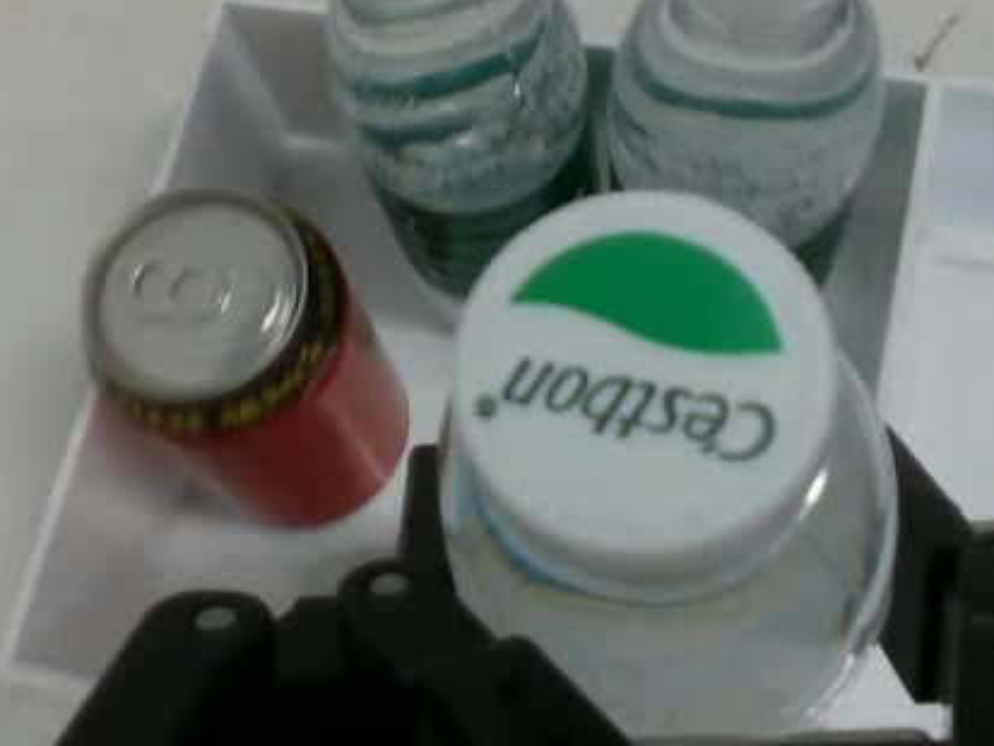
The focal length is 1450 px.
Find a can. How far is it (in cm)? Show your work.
Location: (229, 340)
Endpoints: (162, 446), (340, 267)
Size in the image = √((340 − 162)² + (446 − 267)²) = 252 px
Physical size ≈ 5.9 cm
Depth = focal length × physical size ÷ size in the image = 1450 × 5.9 ÷ 252 = 33.9 cm
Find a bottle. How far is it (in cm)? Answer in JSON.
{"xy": [747, 83], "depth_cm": 30.1}
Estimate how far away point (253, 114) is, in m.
0.443
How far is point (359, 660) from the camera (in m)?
0.137
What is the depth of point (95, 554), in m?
0.387
